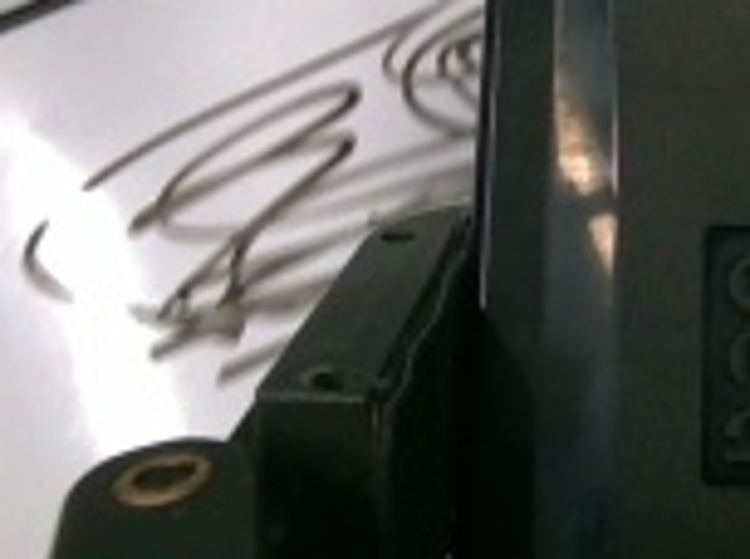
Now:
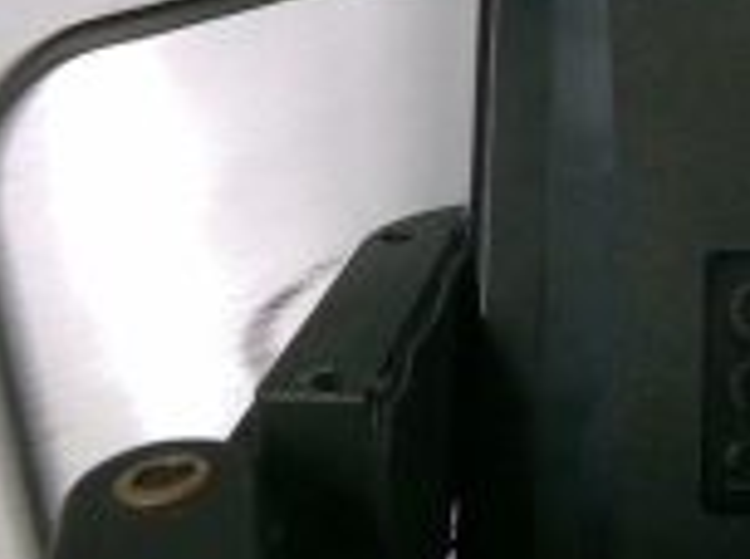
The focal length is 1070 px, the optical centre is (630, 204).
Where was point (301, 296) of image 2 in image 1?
[62, 223]
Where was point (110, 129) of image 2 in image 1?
out of view
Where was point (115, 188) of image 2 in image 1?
out of view
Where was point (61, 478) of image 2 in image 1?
out of view
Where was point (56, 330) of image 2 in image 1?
out of view
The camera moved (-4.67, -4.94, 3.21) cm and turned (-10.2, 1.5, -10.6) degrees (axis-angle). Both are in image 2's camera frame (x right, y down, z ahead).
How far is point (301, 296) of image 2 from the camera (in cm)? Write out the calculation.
In image 1: (62, 223)
Lens distortion: small
Without the rotation = (62, 223) rotated by (10.2, -1.5, 10.6) degrees = (37, -81)
Parallax in y = -81 − 296 = -377 px
Pixels from centre = -81 − 204 = -285 px
Depth = (focal length × move down − pixels from centre × move ahead) ÷ parallax = (1070 × (-4.94) − (-285) × 3.21) ÷ (-377) = (-5285.8 − (-914.85)) ÷ (-377) = -4370.95 ÷ (-377) = 11.6 cm
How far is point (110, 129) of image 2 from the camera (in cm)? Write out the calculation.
In image 1: out of view, so can't triangulate
Depth by eye ≈ 11.7 cm
